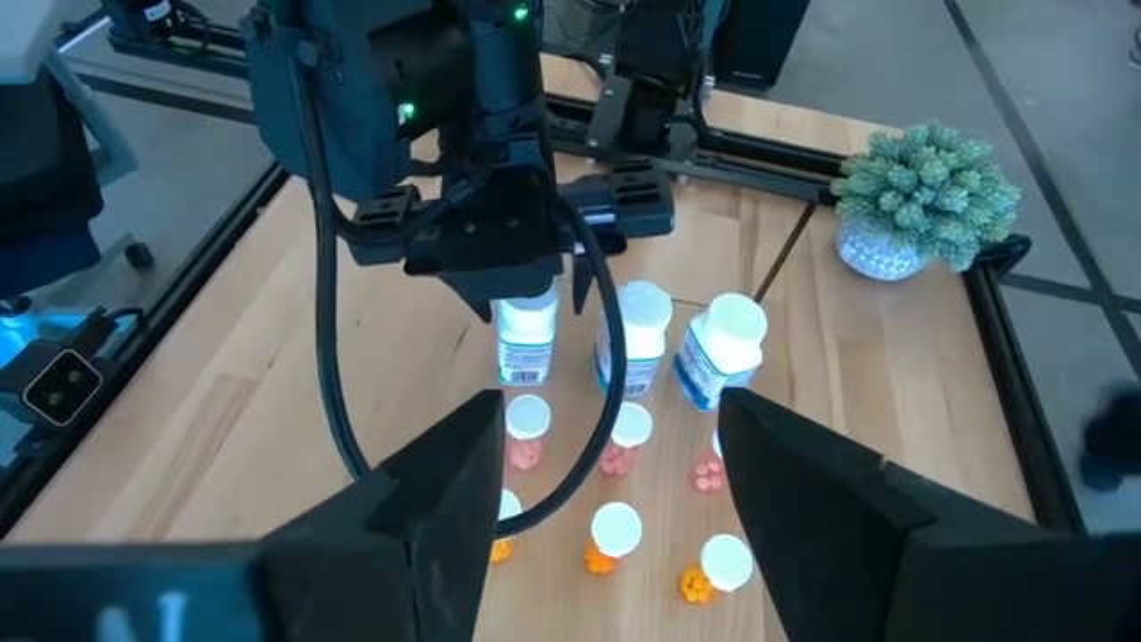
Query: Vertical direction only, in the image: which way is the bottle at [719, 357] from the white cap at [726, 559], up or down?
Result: Up.
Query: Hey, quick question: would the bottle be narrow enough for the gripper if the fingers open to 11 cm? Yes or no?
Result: Yes.
